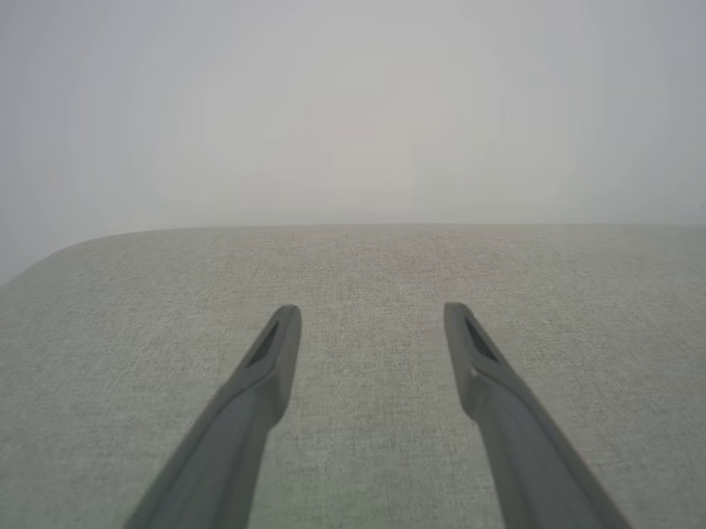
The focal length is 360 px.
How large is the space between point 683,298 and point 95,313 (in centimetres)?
43.2

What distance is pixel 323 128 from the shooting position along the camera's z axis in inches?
19.63

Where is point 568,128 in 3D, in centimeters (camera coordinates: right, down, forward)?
(31.0, -19.6, 48.8)

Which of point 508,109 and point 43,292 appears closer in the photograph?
point 43,292

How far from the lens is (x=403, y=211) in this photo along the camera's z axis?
0.564m

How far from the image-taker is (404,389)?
19.3 cm

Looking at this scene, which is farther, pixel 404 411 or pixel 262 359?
pixel 404 411

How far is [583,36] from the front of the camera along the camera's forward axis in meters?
0.421

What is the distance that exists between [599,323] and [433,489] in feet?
0.513

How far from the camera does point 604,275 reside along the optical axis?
26.9 centimetres

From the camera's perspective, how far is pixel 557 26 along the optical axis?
0.416 m

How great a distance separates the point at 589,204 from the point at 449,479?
0.557 meters

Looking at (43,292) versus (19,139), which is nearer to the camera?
(43,292)

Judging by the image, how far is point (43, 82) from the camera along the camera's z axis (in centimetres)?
47.6

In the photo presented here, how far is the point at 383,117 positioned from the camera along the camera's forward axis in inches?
19.21

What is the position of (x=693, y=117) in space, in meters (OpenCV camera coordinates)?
(0.501, -0.218, 0.471)

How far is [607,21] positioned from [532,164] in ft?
0.645

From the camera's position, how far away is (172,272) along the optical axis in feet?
1.032

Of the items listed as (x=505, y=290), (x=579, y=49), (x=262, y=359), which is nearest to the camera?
(x=262, y=359)

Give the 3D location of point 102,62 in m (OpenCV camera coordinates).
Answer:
(-0.319, -0.259, 0.459)

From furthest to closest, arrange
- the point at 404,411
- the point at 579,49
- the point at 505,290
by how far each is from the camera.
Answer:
1. the point at 579,49
2. the point at 505,290
3. the point at 404,411

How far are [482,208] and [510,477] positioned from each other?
21.38 inches

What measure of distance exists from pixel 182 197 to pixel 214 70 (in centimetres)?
19.5
